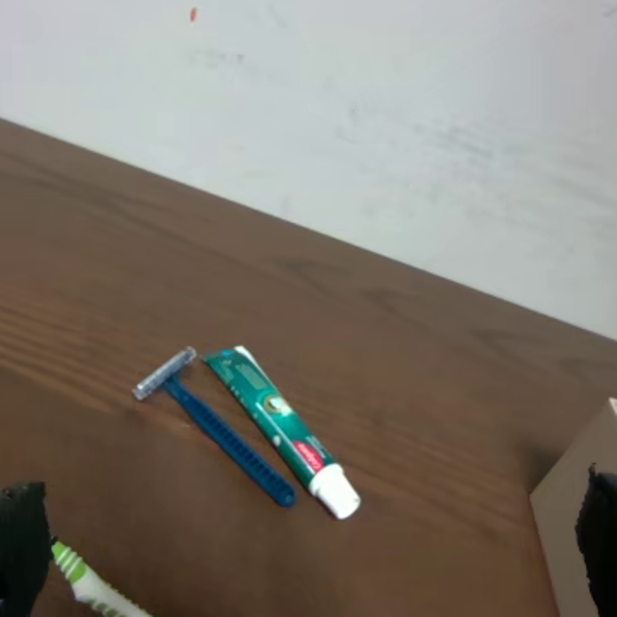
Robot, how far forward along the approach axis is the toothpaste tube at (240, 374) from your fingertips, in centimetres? 23.5
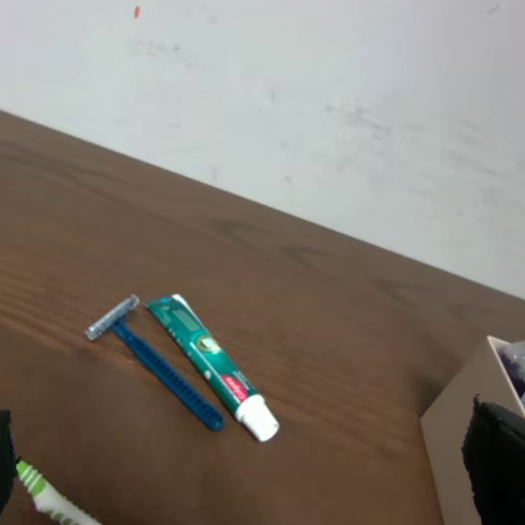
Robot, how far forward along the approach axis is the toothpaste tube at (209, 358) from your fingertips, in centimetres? 19.8
